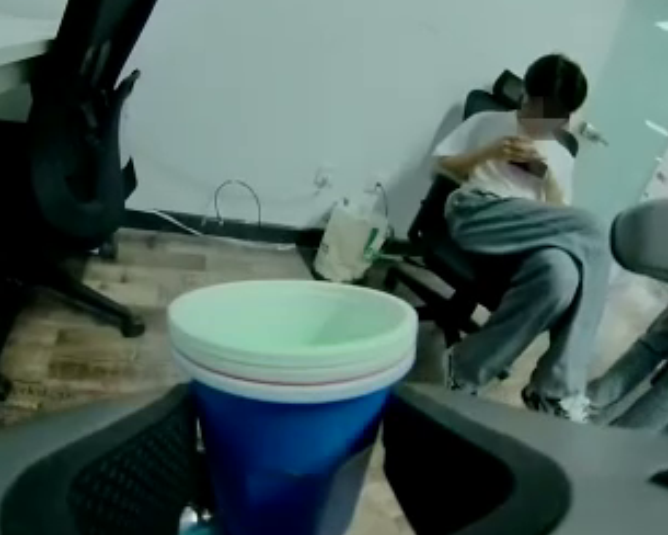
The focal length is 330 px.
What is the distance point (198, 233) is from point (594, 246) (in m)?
1.33

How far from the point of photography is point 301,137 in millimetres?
1195

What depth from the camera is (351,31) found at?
993 mm

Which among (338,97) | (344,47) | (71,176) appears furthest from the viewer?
(338,97)

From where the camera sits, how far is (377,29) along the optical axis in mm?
1016

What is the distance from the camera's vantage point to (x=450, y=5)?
103.3 cm

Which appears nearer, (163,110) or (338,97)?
(163,110)

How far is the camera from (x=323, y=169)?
4.362 feet

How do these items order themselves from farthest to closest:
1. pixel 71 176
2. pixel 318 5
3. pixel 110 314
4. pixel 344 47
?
pixel 344 47
pixel 318 5
pixel 110 314
pixel 71 176

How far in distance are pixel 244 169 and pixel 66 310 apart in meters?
0.79

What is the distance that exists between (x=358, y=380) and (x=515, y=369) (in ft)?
5.25

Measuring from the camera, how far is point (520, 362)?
1434 millimetres

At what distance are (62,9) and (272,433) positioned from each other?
1191 millimetres

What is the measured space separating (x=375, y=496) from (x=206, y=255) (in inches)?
39.25

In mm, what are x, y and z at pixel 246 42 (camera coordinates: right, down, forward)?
(-270, -724, 894)

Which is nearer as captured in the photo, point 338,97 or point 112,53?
point 112,53

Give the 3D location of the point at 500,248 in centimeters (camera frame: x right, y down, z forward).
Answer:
(45.9, -4.4, 87.9)

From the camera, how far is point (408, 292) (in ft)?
5.02

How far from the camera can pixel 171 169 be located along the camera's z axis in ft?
3.57

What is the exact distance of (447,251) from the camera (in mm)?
957

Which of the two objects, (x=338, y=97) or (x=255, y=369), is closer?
(x=255, y=369)

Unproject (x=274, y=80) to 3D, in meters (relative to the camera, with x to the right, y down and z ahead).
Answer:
(-0.193, -0.646, 1.014)

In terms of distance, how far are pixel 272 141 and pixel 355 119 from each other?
0.34 m
